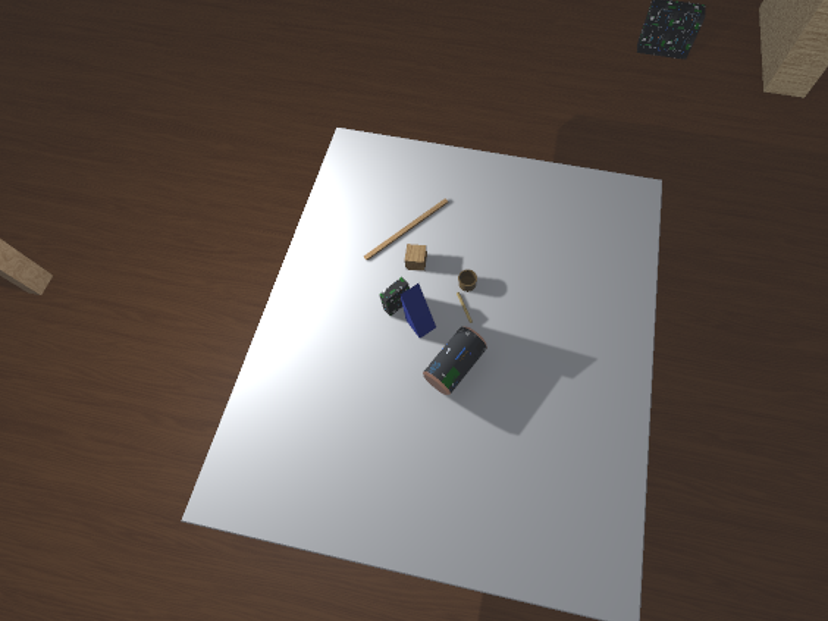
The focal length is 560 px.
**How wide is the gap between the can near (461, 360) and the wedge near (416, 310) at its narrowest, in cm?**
5.3

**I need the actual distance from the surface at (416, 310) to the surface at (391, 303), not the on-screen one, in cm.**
5.8

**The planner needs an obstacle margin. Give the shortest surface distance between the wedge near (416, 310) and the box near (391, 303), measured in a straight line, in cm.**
2.8

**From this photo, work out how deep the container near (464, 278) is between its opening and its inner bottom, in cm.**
2.5

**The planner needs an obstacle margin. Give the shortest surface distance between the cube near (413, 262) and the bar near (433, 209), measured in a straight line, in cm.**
4.4

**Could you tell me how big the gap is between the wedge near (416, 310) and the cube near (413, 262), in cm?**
8.9

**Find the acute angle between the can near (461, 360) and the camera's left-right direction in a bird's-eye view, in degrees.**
50

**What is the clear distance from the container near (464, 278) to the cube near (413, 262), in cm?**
7.6

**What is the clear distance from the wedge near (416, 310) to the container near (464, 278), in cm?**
9.0

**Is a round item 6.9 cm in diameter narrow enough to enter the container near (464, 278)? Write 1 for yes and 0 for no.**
0

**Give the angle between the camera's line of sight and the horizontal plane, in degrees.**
66

